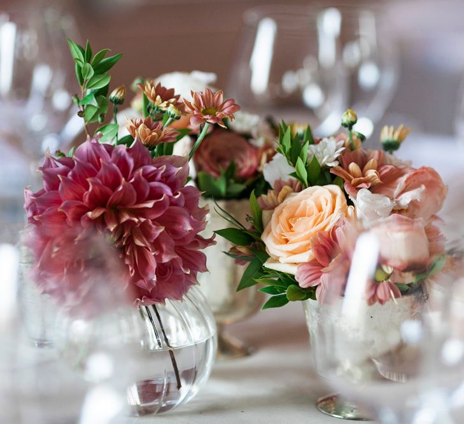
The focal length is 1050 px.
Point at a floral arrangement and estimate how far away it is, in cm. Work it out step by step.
Pixel: (124, 189)
Endpoints: (74, 301), (147, 82)
Size in the image = sqrt((147 - 74)^2 + (301 - 82)^2) = 231 px
Physical size ≈ 15.0 cm
Distance from the camera = focal length * physical size / size in the image = 1050 * 15.0 / 231 = 68.2 cm
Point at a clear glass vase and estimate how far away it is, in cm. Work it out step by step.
Pixel: (145, 350)
Endpoints: (57, 348), (215, 351)
Size in the image = sqrt((215 - 57)^2 + (351 - 348)^2) = 158 px
Physical size ≈ 10.7 cm
Distance from the camera = focal length * physical size / size in the image = 1050 * 10.7 / 158 = 71.1 cm
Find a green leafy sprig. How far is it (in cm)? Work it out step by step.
Pixel: (259, 257)
Endpoints: (216, 203), (287, 302)
Size in the image = sqrt((287 - 216)^2 + (302 - 203)^2) = 122 px
Physical size ≈ 8.8 cm
Distance from the camera = focal length * physical size / size in the image = 1050 * 8.8 / 122 = 75.7 cm
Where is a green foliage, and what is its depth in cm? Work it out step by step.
Pixel: (93, 85)
Endpoints: (86, 42), (103, 141)
Size in the image = sqrt((103 - 86)^2 + (141 - 42)^2) = 100 px
Physical size ≈ 7.1 cm
Distance from the camera = focal length * physical size / size in the image = 1050 * 7.1 / 100 = 74.5 cm
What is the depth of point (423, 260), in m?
0.62
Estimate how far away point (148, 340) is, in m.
0.71
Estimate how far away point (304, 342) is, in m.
0.89
